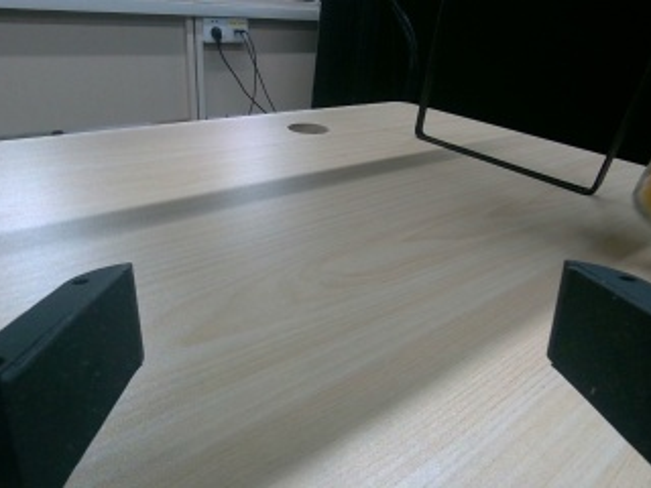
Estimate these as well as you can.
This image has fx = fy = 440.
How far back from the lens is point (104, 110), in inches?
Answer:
It's about 56.0 inches away.
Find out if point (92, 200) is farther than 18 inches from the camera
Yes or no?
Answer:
no
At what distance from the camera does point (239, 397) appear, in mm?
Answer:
I'd estimate 176 millimetres.
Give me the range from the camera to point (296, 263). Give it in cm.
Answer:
It's 27.4 centimetres away.
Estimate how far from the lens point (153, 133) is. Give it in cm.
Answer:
About 50.1 centimetres from the camera.
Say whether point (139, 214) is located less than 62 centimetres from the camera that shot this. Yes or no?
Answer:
yes
